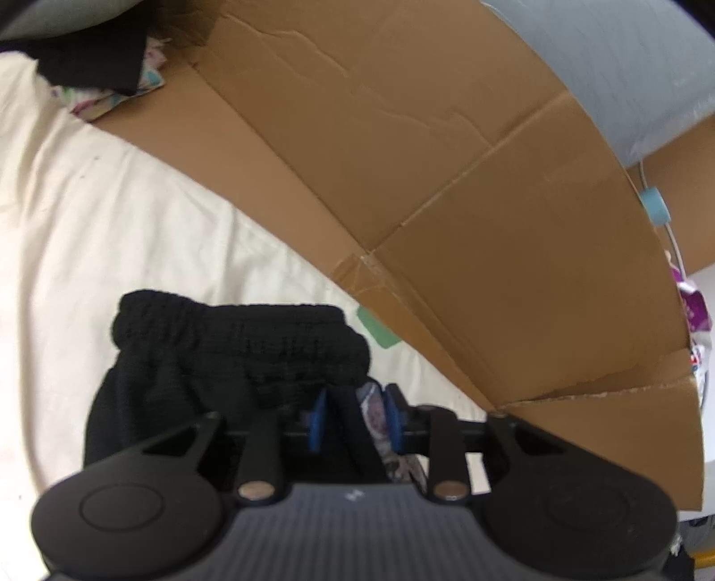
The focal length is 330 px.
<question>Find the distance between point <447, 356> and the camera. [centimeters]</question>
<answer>31.0 centimeters</answer>
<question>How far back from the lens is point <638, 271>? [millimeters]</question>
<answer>163 millimeters</answer>
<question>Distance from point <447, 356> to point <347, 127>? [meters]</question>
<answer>0.223 meters</answer>
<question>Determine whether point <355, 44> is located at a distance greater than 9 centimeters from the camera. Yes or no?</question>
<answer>yes</answer>
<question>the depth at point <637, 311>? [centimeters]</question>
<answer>17.7 centimeters</answer>
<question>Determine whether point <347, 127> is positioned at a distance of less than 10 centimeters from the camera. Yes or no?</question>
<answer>no</answer>
